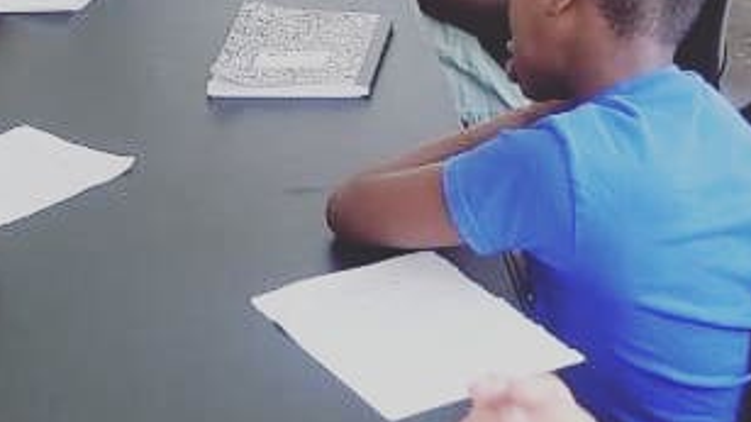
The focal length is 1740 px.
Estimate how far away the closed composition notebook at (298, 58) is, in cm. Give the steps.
Endpoints: (218, 52), (380, 67)
Physical size ≈ 19.6 cm
Size in pixels = sqrt((380 - 218)^2 + (67 - 52)^2) = 163 px
Distance = focal length * physical size / size in pixels = 1740 * 19.6 / 163 = 209.2 cm
